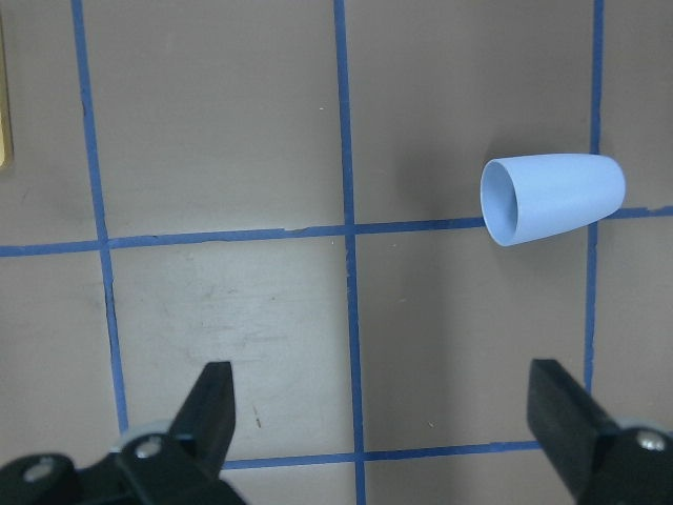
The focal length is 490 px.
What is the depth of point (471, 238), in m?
0.49
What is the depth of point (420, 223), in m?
0.49
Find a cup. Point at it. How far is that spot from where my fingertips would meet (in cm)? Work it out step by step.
Where the fingertips would meet: pixel (380, 370), depth ≈ 15.9 cm
Cup: pixel (541, 195), depth ≈ 41.6 cm
Ahead = object depth - fingertip depth = 41.6 - 15.9 = 25.7 cm
Right of the fingertips ≈ 15.4 cm
Down from the fingertips ≈ -8.6 cm
Total distance = √(ahead² + right² + down²) = √(25.7² + 15.4² + (-8.6)²) = 31.2 cm
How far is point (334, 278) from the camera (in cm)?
49.5
